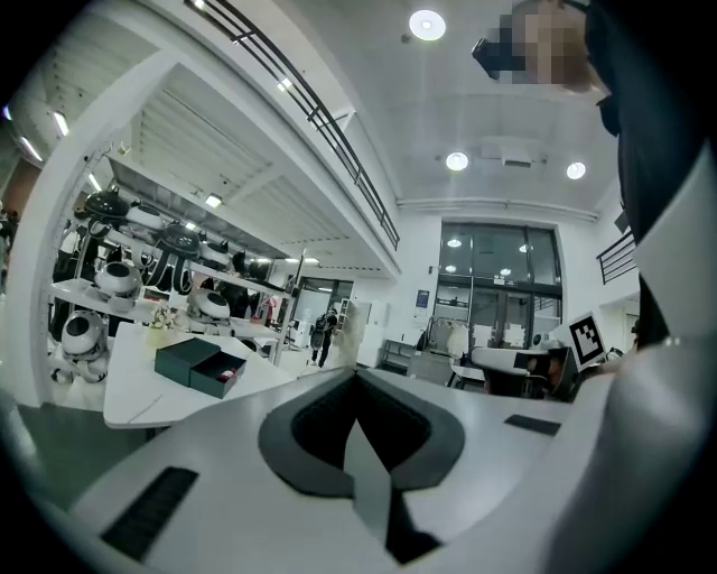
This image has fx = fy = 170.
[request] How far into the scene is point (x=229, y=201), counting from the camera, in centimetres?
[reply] 217.7
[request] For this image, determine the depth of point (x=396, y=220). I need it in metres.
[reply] 4.898
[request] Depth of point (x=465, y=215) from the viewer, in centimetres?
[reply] 410.3
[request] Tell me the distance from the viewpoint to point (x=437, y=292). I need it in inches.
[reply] 166.9
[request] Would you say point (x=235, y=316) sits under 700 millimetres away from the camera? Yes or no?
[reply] no
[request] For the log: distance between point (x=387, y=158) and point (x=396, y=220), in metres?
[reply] 1.854
